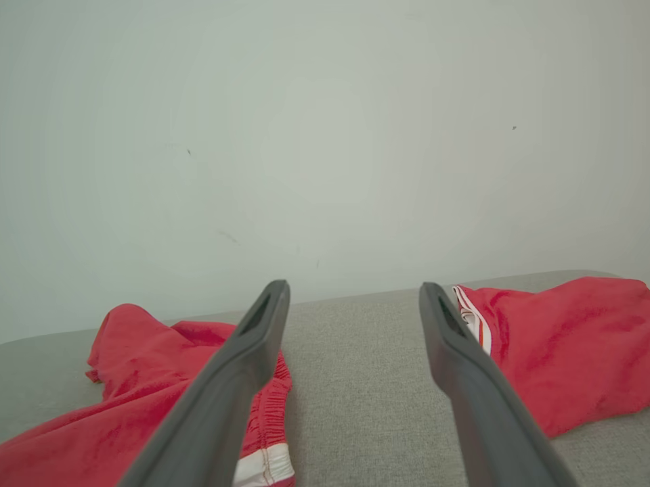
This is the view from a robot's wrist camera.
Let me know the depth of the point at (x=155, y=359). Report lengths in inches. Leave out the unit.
12.8
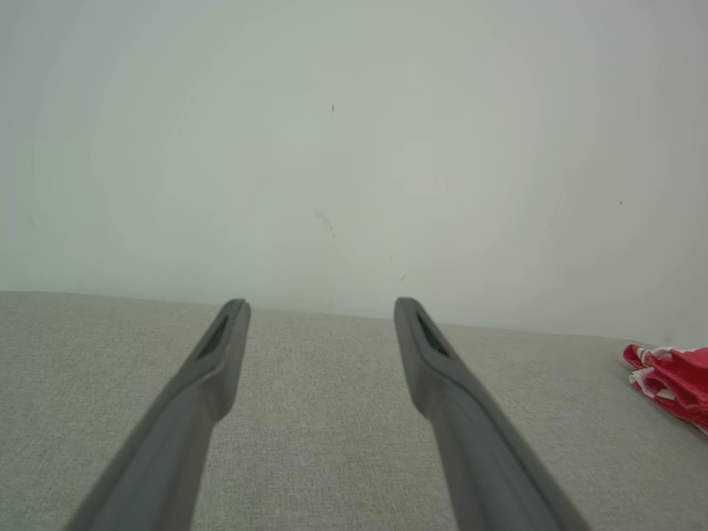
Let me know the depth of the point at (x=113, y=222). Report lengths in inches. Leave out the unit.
18.6
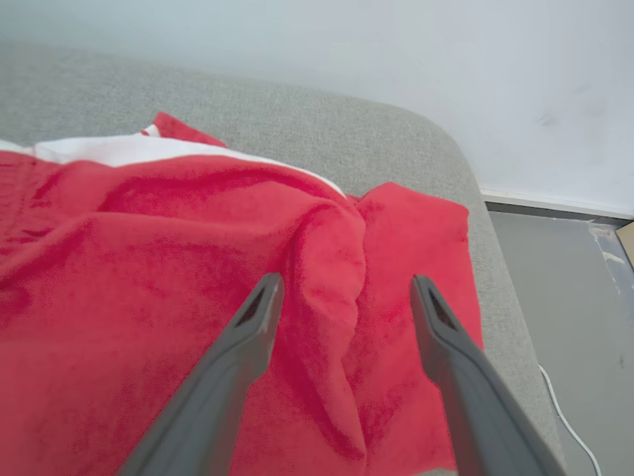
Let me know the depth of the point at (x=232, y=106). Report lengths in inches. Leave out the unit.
10.3
